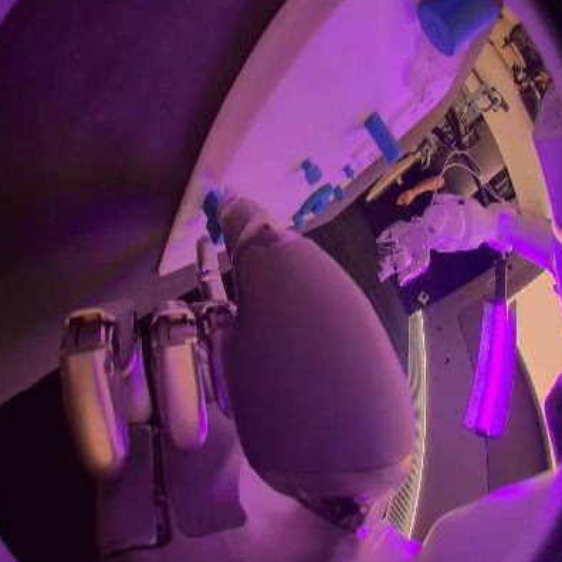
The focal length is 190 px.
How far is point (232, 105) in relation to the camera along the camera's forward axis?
0.239ft

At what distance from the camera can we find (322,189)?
276mm

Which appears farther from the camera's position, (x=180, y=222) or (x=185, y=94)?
(x=180, y=222)

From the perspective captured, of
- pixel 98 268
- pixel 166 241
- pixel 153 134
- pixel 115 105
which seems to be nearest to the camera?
pixel 115 105

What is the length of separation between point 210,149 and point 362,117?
127mm

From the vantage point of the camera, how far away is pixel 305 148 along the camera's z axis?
13.0 centimetres

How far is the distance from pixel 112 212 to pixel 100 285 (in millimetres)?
71

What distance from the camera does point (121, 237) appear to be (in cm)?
9.4

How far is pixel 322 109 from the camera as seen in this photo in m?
0.10

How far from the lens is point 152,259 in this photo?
14.1 cm

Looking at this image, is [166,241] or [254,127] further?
[166,241]

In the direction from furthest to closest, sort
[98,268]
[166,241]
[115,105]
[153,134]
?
1. [166,241]
2. [98,268]
3. [153,134]
4. [115,105]

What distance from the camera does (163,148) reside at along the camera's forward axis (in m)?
0.07

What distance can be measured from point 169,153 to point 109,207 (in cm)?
4.0

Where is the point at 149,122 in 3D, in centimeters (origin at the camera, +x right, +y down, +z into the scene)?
(-5.4, -5.4, 5.7)

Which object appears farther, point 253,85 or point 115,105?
point 253,85

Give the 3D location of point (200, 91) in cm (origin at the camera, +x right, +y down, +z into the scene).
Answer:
(-3.3, -6.7, 6.2)

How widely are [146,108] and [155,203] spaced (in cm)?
5.5

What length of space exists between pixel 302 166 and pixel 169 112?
103 millimetres

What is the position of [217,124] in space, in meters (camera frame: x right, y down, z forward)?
(-0.030, -0.063, 0.079)

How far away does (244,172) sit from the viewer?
0.368ft

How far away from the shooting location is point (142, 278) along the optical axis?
15.4 cm

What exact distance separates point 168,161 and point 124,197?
2.9 cm
